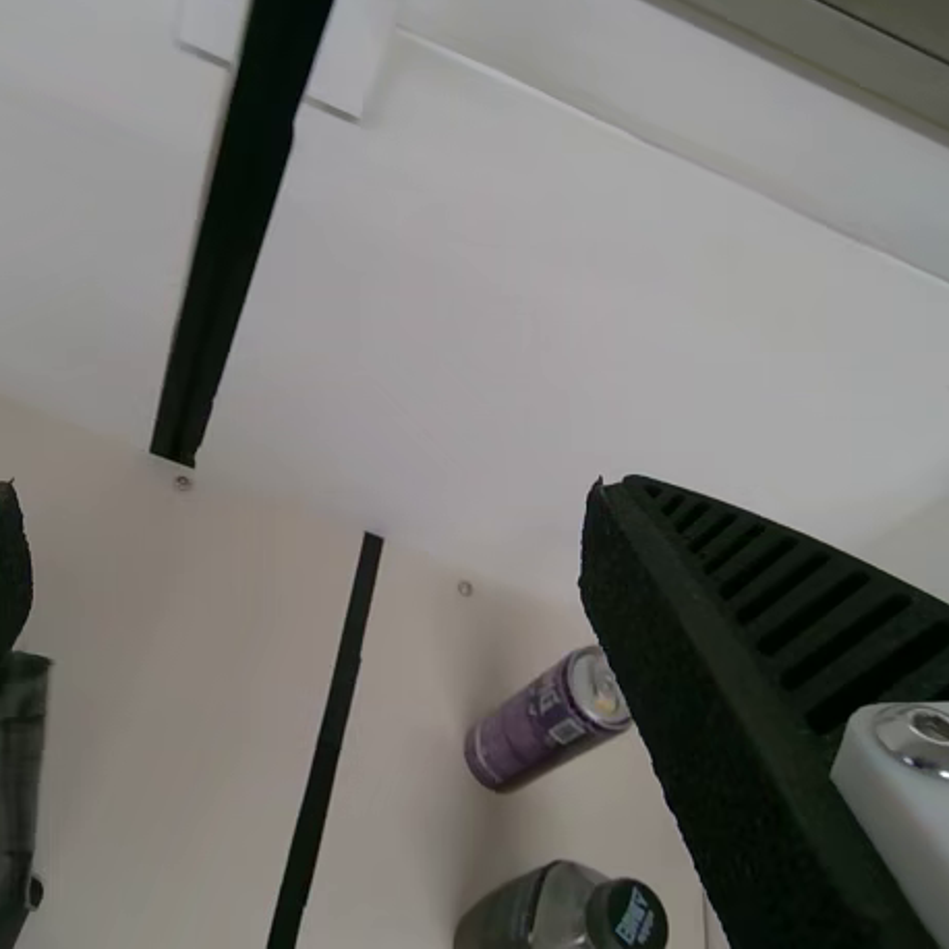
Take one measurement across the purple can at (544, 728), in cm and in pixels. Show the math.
Real size ≈ 5.1 cm
Endpoints: (524, 689), (562, 761)
Size in the image = √((562 − 524)² + (761 − 689)²) = 81 px
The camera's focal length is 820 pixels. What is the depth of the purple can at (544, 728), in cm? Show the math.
Distance = focal length × real size ÷ size in the image = 820 × 5.1 ÷ 81 = 51.6 cm
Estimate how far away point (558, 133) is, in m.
0.418
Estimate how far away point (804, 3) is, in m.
0.489
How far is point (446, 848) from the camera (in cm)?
57.2
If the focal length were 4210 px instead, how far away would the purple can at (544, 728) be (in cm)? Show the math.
Distance = focal length × real size ÷ size in the image = 4210 × 5.1 ÷ 81 = 265.1 cm
